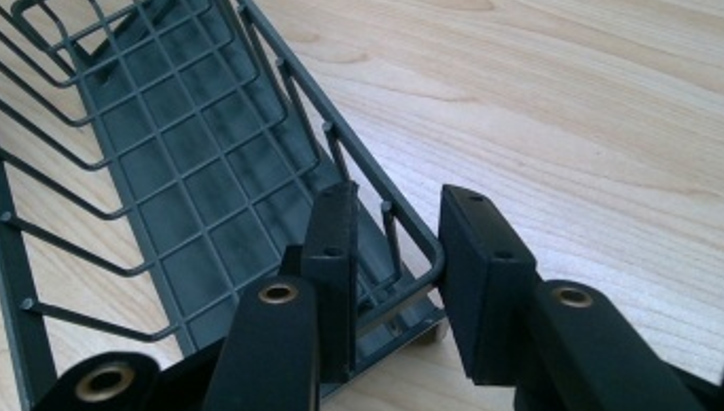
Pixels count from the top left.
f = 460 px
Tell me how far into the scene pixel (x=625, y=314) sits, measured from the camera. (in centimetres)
The depth is 18.1 centimetres.
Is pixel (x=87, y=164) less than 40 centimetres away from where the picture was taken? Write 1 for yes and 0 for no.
1
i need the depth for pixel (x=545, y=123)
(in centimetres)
Somewhere near 22.3 centimetres.
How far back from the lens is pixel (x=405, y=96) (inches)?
Estimated at 9.5 inches.
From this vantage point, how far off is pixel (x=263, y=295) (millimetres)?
Depth: 71 millimetres.
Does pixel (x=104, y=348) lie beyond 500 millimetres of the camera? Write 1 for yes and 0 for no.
0
